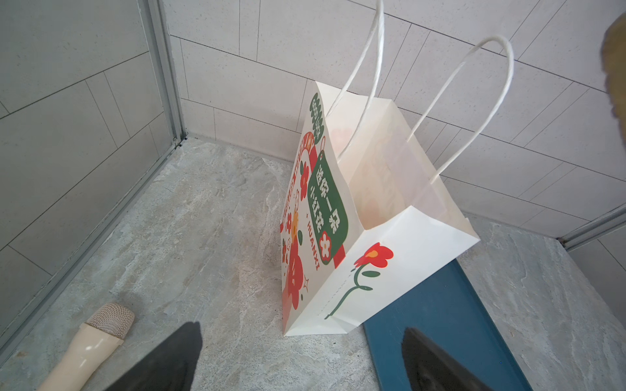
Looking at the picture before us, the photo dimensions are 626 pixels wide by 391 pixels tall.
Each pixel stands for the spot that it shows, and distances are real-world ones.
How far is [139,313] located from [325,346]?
0.288 m

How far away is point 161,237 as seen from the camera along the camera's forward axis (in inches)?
15.98

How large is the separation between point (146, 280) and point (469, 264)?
27.79 inches

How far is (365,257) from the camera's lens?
184 millimetres

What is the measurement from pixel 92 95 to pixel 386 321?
2.034ft

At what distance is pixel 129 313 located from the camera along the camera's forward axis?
0.981 feet

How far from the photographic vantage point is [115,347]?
10.91 inches

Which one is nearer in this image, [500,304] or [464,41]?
[464,41]

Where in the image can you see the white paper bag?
(390, 220)

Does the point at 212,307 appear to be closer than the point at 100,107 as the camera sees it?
Yes

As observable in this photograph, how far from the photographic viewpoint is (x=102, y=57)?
360 millimetres

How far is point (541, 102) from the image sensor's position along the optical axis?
1.570ft

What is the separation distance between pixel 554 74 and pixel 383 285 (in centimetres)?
57.6

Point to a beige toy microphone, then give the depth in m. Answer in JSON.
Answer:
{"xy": [91, 345], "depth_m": 0.265}

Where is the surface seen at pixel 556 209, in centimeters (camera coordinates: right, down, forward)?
(74.9, 0.3, 64.6)

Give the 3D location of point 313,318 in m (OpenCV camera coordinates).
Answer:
(0.015, 0.137, 0.290)

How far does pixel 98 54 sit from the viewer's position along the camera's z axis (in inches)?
13.95

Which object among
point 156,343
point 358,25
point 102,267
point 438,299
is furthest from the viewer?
point 438,299

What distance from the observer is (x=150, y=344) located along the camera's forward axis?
307 mm
